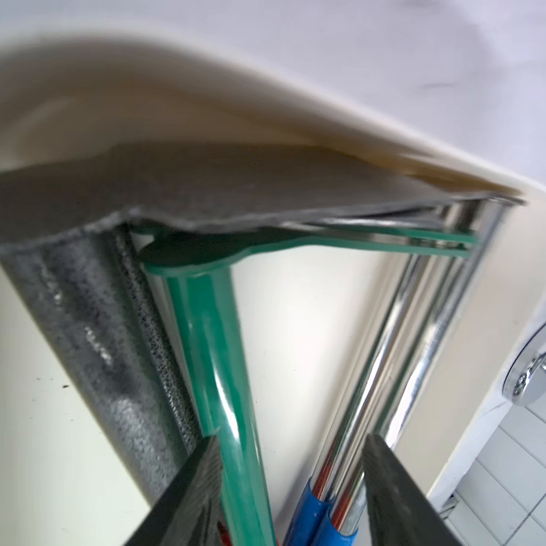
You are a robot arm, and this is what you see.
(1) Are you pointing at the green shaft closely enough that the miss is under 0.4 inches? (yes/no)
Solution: No.
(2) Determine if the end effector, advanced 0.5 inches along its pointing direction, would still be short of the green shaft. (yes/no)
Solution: Yes.
